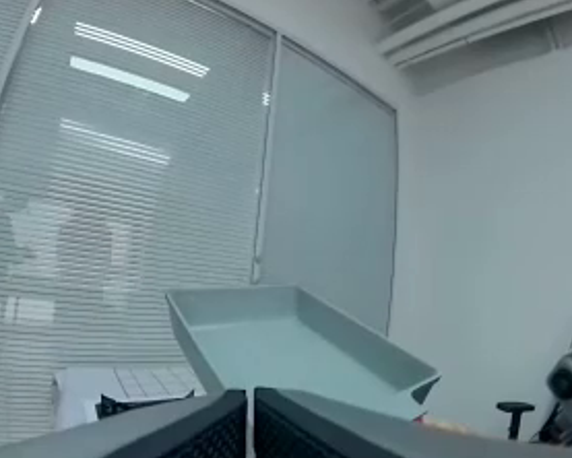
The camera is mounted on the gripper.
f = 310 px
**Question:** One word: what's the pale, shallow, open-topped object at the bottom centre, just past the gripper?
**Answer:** Tray

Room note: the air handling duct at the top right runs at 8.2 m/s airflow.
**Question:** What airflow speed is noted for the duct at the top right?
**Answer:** The duct's noted airflow speed is 8.2 m/s.

**Question:** Is the pan at pixel (x=292, y=345) nearer than 2 feet to the camera or not? Reply YES or NO.
**Answer:** YES.

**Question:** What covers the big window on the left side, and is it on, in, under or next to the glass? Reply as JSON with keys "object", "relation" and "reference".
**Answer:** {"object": "blinds", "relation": "on", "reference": "window"}

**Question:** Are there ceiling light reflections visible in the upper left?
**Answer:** Yes, several bright strips.

